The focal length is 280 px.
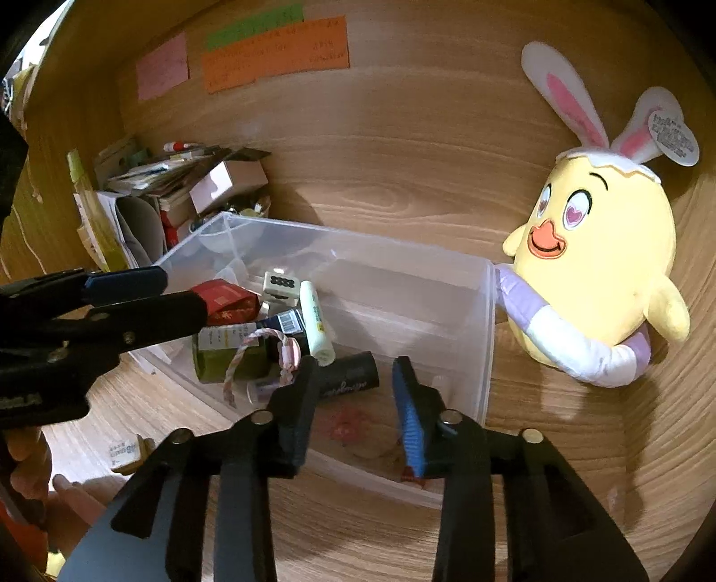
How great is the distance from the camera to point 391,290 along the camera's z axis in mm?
232

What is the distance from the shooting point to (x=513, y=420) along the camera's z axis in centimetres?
16.3

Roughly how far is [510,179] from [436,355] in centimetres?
19.1

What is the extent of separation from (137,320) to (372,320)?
0.633ft

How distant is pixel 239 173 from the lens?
0.276 metres

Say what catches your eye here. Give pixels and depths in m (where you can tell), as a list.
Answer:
- green bottle (224, 350): 0.162 m
- mahjong tile (279, 284): 0.246 m
- black cylinder (349, 380): 0.171 m
- pale tube (316, 322): 0.196 m
- clear plastic bin (486, 313)
- red packet (224, 299): 0.211 m

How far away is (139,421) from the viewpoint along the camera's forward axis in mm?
165

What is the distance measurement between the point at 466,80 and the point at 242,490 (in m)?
0.307

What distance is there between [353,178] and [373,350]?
0.628ft

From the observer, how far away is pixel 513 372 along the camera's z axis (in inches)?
7.65

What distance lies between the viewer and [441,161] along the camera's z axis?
0.246 metres

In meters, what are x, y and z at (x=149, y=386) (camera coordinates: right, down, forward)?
(-0.185, 0.081, 0.191)

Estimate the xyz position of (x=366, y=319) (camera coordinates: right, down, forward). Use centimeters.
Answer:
(1.2, 2.0, 24.5)

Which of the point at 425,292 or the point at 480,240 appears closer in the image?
the point at 425,292

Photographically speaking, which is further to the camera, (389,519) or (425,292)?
(425,292)

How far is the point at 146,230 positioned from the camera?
26.9cm

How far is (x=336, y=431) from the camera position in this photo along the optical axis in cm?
16.9

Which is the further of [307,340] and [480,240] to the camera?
[480,240]
